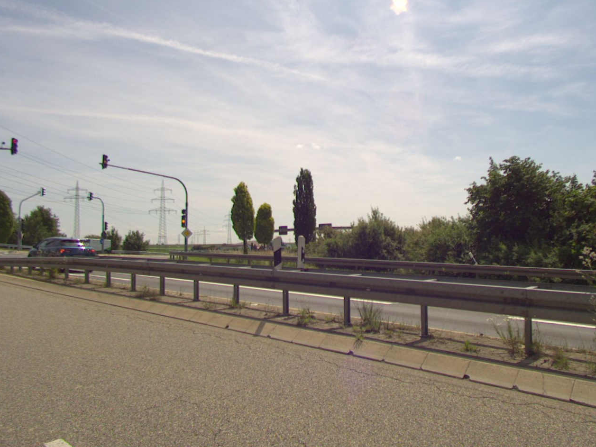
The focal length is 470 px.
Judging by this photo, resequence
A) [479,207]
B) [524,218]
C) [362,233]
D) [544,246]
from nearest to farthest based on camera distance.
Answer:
[544,246] → [524,218] → [479,207] → [362,233]

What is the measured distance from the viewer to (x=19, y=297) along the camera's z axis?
11.9 metres

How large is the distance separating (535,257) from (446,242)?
4373 millimetres

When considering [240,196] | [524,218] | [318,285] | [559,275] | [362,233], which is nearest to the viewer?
[318,285]

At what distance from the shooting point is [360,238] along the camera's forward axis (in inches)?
1226

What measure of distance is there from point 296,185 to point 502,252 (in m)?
41.0

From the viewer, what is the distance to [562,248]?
17792 mm

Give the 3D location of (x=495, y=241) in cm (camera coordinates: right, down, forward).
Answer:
(854, 75, 1994)

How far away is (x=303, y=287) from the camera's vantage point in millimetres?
7230

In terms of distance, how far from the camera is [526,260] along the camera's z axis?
1821 cm

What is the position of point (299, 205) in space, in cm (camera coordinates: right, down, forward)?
(27, -219, 5875)

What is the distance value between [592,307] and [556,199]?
16.6m

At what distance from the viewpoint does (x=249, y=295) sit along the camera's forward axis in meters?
13.0

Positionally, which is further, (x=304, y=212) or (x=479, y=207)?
(x=304, y=212)

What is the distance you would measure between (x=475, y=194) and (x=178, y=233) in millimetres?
21481

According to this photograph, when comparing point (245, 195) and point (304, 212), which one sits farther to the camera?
point (304, 212)

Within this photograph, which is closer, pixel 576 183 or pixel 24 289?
pixel 24 289

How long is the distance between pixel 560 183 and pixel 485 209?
3.32 m

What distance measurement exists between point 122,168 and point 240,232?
364 inches

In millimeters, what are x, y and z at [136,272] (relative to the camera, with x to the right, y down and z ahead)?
(-3583, 1066, 10810)

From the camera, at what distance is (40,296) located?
39.8ft

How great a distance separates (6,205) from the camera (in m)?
80.4

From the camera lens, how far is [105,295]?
10.9 metres
